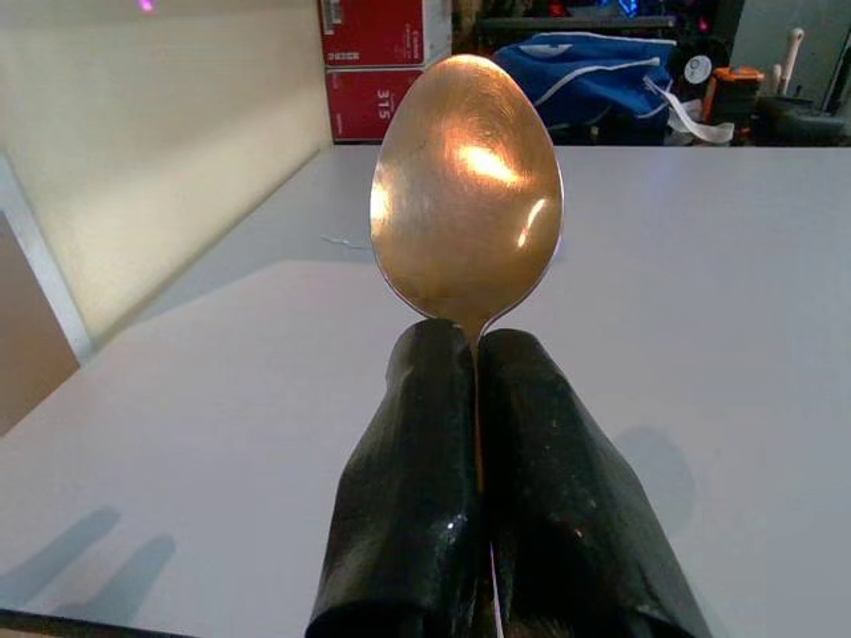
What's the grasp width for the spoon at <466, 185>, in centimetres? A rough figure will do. Around 4 cm across.
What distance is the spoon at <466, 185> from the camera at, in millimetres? Roughly 117 mm from the viewpoint.
